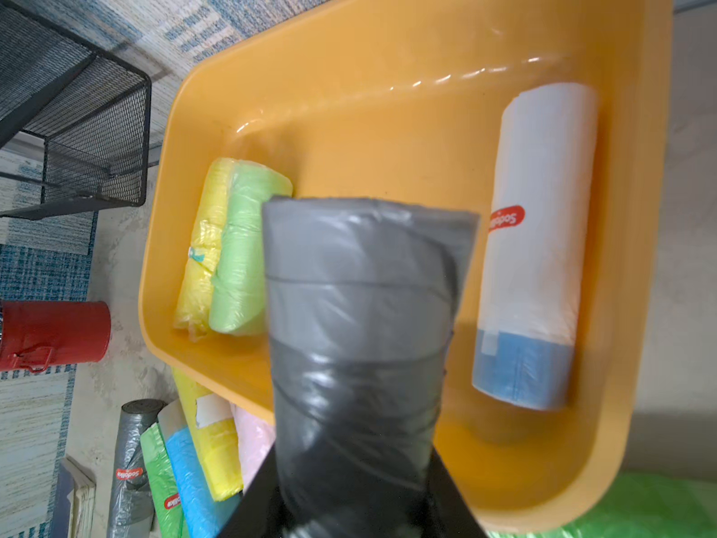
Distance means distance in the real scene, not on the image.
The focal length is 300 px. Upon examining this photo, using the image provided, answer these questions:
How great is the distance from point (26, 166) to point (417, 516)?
76.7 centimetres

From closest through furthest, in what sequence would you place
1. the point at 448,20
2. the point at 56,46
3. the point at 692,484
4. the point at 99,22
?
the point at 692,484
the point at 448,20
the point at 99,22
the point at 56,46

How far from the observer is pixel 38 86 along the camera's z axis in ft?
1.153

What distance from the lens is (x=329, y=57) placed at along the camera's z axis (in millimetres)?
227

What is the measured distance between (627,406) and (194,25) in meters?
0.368

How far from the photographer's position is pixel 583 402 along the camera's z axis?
0.131 m

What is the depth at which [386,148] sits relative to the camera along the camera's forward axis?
0.246 m

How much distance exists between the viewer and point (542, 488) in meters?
0.122

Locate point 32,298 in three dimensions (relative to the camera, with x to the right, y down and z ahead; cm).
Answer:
(-57.9, 4.9, 52.1)

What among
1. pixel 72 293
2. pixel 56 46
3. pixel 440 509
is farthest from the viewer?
pixel 72 293

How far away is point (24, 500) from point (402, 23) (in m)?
0.880

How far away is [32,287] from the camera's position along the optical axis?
0.521 meters

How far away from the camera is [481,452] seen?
0.163 m

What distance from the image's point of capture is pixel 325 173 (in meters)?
0.275

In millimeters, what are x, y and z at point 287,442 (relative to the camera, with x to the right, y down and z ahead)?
(-19, 41, 78)

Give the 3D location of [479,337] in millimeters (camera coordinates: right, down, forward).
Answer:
(63, 34, 163)

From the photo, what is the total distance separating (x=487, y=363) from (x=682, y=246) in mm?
111

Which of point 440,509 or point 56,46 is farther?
point 56,46

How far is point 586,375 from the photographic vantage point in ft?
0.437

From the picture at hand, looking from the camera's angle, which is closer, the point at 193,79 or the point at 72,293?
the point at 193,79

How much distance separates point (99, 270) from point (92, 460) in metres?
0.283

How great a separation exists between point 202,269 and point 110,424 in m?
0.349

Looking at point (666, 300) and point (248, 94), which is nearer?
point (666, 300)
